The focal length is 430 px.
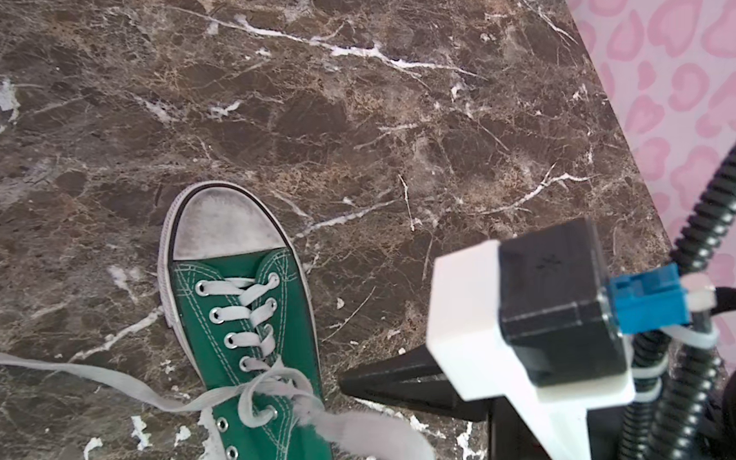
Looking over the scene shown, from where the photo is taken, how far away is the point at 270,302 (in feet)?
1.011

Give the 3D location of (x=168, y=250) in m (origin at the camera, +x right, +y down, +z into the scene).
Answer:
(-0.126, 0.015, 0.304)

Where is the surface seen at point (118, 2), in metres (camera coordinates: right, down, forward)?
(-0.188, -0.161, 0.397)

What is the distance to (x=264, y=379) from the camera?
275mm

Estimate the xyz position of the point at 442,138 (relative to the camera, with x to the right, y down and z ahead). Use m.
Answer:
(0.082, -0.090, 0.477)

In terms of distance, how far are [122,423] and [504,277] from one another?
280 mm

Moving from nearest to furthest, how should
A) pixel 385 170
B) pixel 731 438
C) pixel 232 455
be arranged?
pixel 731 438 → pixel 232 455 → pixel 385 170

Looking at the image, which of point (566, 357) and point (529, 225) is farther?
point (529, 225)

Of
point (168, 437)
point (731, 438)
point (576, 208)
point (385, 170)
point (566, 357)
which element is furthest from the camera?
point (576, 208)

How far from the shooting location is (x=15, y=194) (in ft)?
1.041

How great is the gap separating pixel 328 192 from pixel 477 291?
30.7 cm

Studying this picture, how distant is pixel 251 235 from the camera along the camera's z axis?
1.046 ft

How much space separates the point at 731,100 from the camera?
552 mm

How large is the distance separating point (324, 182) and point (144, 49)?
0.533 ft

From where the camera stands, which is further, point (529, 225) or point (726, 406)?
point (529, 225)

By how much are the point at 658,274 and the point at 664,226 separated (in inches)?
25.00

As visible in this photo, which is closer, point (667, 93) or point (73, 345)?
point (73, 345)

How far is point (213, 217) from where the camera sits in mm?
312

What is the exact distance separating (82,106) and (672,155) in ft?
2.358

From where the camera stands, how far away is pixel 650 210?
0.588m

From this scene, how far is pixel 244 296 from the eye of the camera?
298 millimetres

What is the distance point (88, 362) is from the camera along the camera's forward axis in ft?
0.959

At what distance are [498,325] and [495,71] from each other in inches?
20.49
